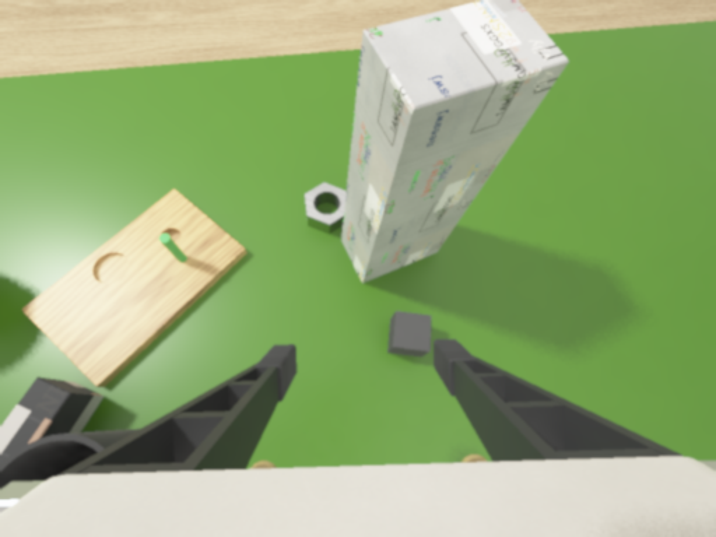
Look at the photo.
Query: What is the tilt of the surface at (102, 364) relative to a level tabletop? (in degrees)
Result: 0
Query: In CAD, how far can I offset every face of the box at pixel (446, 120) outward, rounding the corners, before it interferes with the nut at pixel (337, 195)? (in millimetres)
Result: 12
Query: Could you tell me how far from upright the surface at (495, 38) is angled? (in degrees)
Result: 90
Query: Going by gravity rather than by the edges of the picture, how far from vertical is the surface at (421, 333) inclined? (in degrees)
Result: 90
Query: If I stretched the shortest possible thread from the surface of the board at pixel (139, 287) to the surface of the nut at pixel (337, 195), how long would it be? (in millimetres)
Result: 61
